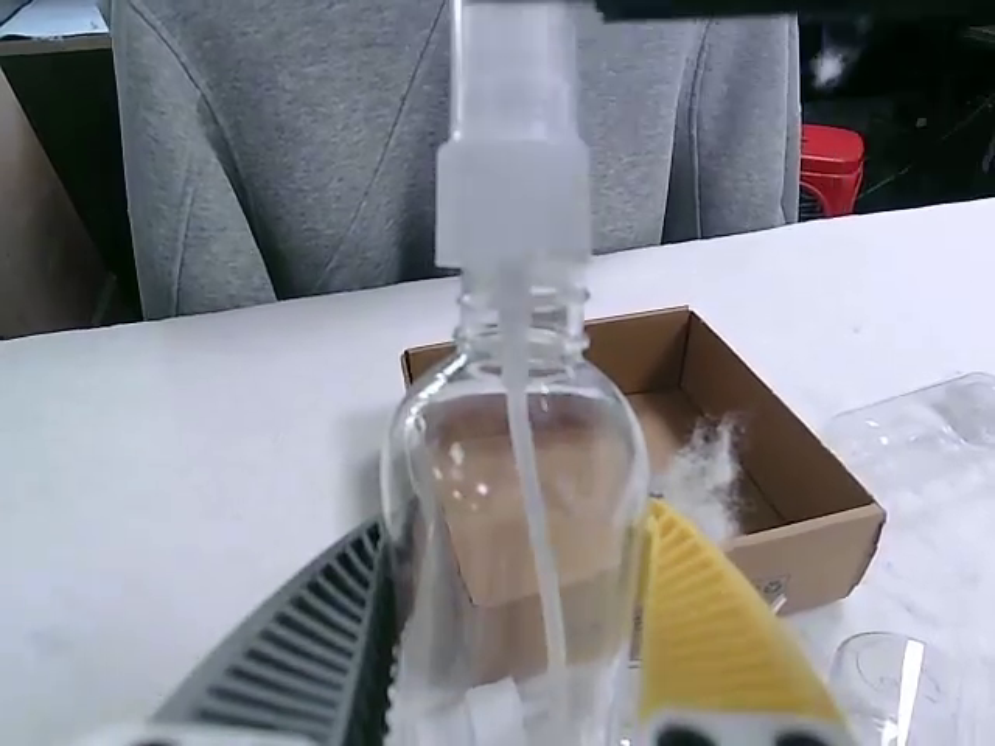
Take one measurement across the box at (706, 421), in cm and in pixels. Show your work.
True span ≈ 16.9 cm
Endpoints: (615, 318), (853, 587)
Span in pixels = √((853 − 615)² + (587 − 318)²) = 359 px
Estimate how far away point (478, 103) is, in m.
0.10
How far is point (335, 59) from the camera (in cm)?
44.1
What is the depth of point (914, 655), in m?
0.28
